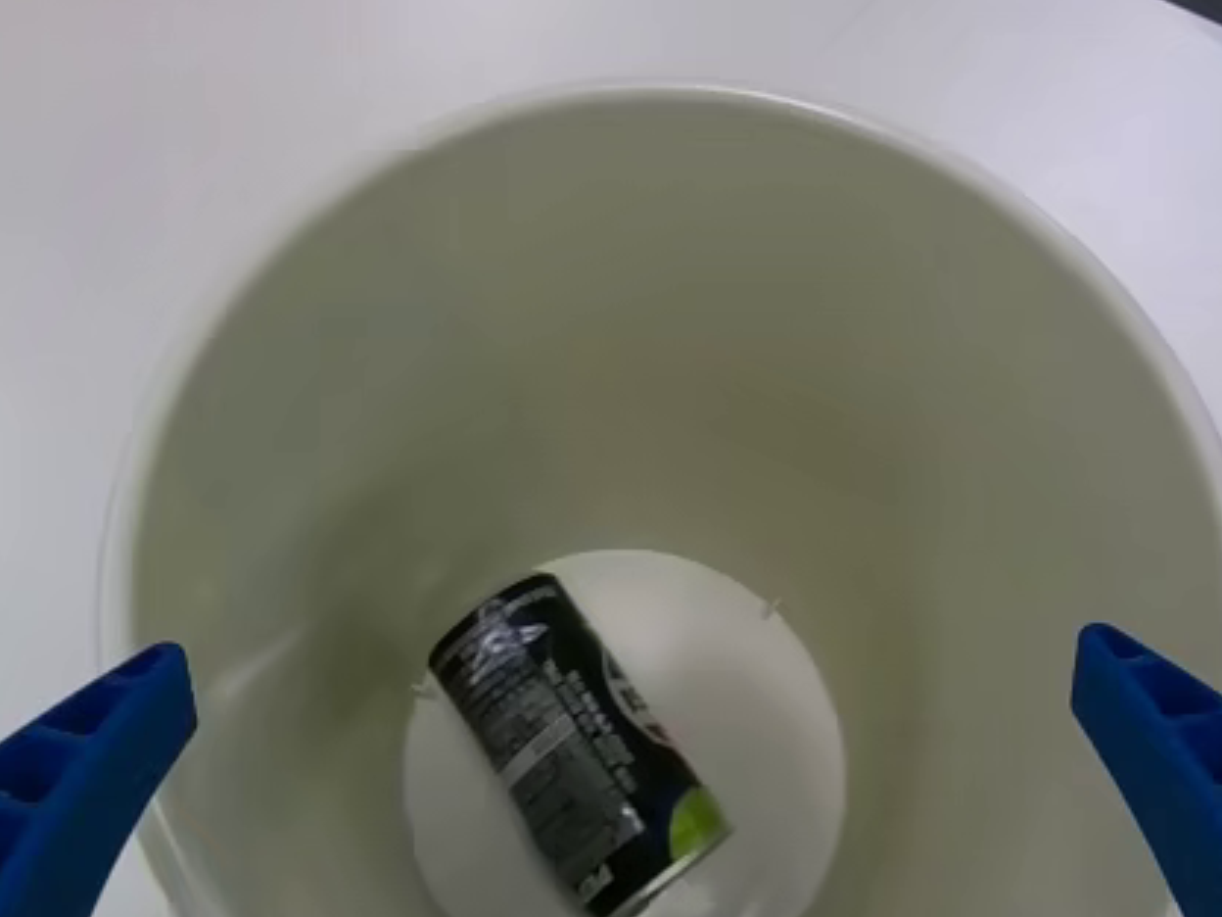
width (the can): 2.0 inches.
length (the can): 4.0 inches.
